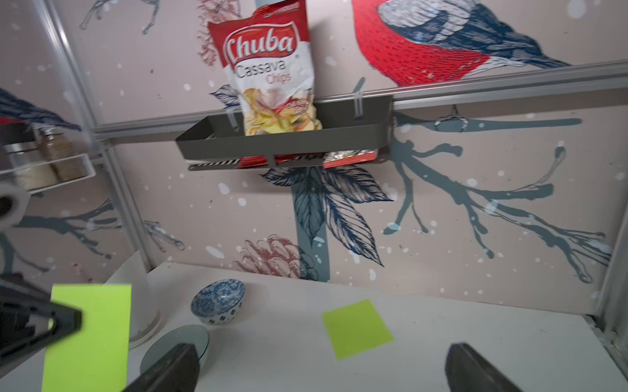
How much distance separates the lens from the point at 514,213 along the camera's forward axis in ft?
1.726

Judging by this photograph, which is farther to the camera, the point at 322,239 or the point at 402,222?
the point at 322,239

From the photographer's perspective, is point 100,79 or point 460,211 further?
point 100,79

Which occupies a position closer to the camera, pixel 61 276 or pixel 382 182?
pixel 382 182

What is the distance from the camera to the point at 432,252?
602mm

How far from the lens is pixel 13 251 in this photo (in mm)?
614

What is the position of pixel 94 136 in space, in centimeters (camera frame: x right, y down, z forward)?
(-61.2, -15.3, 75.6)

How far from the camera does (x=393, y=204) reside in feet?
1.970

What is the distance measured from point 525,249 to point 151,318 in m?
0.826

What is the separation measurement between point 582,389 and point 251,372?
531 mm

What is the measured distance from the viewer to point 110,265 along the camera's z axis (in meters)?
0.803

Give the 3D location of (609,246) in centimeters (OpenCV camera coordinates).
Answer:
(57.0, 9.2, 48.6)

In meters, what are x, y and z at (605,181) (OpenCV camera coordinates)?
(0.524, -0.023, 0.457)

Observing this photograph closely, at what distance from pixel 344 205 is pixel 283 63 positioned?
32.2 centimetres

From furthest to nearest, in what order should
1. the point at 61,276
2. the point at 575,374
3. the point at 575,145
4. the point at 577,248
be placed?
1. the point at 61,276
2. the point at 577,248
3. the point at 575,145
4. the point at 575,374

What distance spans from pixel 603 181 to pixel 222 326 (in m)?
0.794

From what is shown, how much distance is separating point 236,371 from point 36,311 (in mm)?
366

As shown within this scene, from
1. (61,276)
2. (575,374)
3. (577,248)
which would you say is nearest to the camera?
(575,374)

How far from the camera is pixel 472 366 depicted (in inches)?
3.07

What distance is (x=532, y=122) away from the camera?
0.466 m

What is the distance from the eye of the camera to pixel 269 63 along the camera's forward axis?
1.492ft

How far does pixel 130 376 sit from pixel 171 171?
0.473 metres

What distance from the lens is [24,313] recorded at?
195 millimetres
